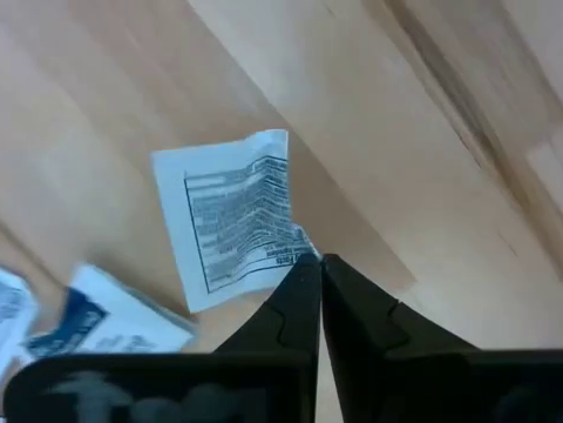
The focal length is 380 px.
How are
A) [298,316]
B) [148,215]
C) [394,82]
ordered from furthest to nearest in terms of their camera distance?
[148,215]
[394,82]
[298,316]

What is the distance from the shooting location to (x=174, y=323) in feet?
0.408

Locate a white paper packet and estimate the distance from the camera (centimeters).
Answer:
(232,223), 11.4 centimeters

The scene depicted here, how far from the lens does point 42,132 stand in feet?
0.375

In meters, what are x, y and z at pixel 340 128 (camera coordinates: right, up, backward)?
(0.016, 0.023, -0.103)

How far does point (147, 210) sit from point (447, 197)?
0.291 ft

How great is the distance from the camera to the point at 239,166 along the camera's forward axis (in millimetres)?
109

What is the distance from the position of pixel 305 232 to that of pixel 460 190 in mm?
45

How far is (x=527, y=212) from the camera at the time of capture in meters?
0.104

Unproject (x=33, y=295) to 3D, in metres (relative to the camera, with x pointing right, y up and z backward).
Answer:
(-0.085, -0.029, -0.133)

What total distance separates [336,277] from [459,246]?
0.149ft

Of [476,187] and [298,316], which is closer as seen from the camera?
[298,316]

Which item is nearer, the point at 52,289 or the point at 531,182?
the point at 531,182

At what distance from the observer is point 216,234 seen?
11.5 cm

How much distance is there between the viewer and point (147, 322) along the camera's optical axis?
0.122 m

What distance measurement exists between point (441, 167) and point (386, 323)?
5.5 centimetres

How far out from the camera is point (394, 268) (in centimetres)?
11.4

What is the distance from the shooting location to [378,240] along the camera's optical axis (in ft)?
0.368
